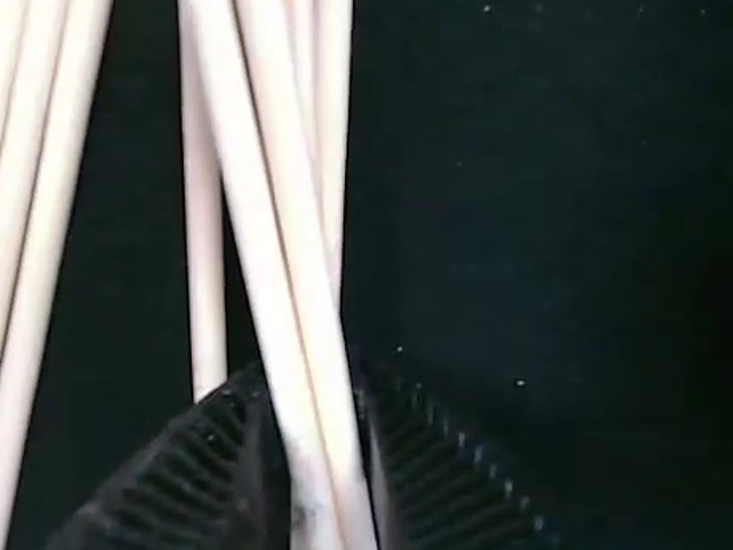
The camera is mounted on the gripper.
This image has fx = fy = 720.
**What is the distance between the camera and pixel column 583, row 341?**
12.7 cm

**How far does the camera sit from pixel column 633, row 29?**
11.7 cm

**Find the depth of pixel column 431, row 365.**
12.7 cm

**Pixel column 507, row 398 to pixel column 633, row 184, how far?**
4.3 cm

**Estimate the real-world distance between pixel column 583, row 341 and pixel column 633, row 29.**
5.3 cm

